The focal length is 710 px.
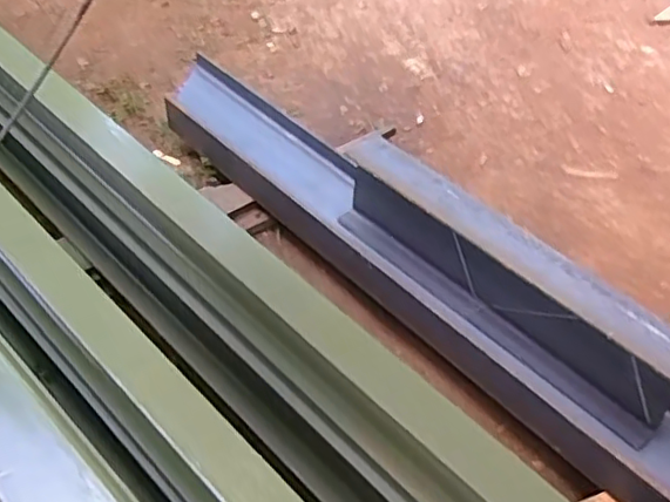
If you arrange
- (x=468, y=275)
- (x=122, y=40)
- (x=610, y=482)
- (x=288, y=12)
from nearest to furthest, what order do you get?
(x=610, y=482)
(x=468, y=275)
(x=122, y=40)
(x=288, y=12)

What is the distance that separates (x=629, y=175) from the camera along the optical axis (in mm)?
1509

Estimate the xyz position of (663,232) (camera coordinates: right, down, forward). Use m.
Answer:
(0.649, -0.036, 1.397)

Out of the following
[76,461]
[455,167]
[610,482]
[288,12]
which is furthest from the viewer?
[288,12]

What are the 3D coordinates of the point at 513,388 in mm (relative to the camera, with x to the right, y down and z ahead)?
(260, 201, 1035)

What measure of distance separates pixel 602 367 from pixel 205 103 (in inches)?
34.52

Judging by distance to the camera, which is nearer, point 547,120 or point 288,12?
point 547,120

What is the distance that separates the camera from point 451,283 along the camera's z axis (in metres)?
1.122

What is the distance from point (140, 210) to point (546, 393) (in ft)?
2.024

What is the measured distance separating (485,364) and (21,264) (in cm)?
65.0

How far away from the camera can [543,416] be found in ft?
3.298

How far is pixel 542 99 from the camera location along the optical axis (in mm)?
1718

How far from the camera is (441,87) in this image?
1714mm

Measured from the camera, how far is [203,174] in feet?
4.470

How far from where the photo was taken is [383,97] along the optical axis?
165.9cm

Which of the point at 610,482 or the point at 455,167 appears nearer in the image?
the point at 610,482

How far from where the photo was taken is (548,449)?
39.41 inches

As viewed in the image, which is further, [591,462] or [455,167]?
[455,167]

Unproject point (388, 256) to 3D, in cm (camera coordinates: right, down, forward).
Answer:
(8.8, 0.8, 115.4)

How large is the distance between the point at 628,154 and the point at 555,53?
428 mm

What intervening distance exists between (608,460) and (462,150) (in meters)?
0.795

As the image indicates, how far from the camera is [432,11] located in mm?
1977

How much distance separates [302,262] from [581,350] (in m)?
0.476
